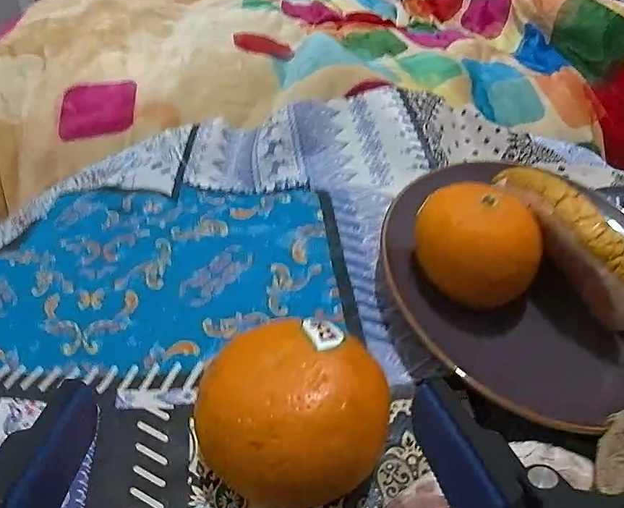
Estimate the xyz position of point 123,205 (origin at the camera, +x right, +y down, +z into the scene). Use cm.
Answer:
(-15.1, -4.0, 33.3)

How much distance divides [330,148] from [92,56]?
13.42 inches

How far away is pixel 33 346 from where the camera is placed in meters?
0.186

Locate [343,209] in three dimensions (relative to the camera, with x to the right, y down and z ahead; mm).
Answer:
(19, -26, 262)

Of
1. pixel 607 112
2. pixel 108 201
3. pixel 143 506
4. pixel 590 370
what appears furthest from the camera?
pixel 607 112

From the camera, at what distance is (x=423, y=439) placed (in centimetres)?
10.5

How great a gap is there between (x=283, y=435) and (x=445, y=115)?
389 millimetres

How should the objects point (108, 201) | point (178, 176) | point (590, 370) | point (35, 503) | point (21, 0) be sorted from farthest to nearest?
1. point (21, 0)
2. point (178, 176)
3. point (108, 201)
4. point (590, 370)
5. point (35, 503)

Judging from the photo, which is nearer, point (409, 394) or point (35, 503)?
point (35, 503)

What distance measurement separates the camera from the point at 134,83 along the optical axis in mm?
450

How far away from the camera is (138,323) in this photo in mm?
199

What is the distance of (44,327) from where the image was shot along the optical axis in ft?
0.638

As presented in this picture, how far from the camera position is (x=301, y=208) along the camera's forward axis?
261 mm

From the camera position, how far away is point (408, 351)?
0.192 m

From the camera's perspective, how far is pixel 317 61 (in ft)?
1.475

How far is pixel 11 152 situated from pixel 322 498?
52.0 centimetres

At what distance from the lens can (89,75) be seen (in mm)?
455

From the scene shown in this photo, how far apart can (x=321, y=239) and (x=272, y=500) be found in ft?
0.492

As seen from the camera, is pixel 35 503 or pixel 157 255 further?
pixel 157 255

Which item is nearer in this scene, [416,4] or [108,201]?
[108,201]

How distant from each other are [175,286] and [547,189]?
0.631 feet

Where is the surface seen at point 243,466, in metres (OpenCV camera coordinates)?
(-0.019, 0.062, 0.118)

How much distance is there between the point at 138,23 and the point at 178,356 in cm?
59.0
